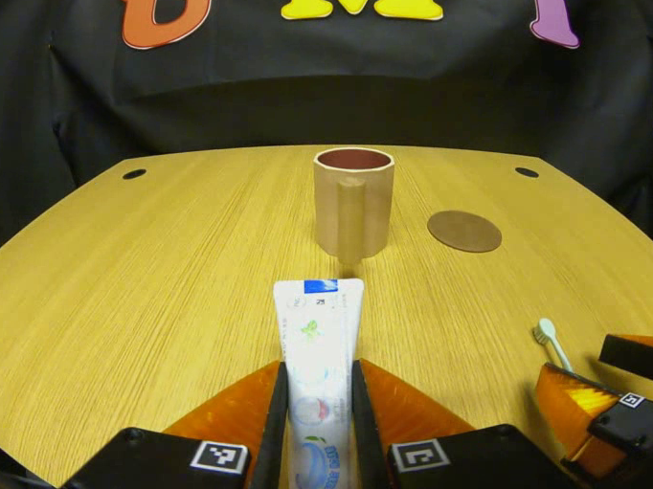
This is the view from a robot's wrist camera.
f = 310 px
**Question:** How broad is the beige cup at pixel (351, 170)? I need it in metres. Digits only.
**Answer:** 0.066

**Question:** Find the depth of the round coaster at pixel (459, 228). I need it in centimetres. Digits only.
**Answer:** 33.2

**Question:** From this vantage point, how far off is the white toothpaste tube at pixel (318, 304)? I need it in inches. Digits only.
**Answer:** 5.3

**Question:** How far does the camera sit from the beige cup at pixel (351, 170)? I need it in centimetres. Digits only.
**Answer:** 24.1

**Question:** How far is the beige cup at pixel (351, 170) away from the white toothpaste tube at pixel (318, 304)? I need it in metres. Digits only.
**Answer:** 0.147

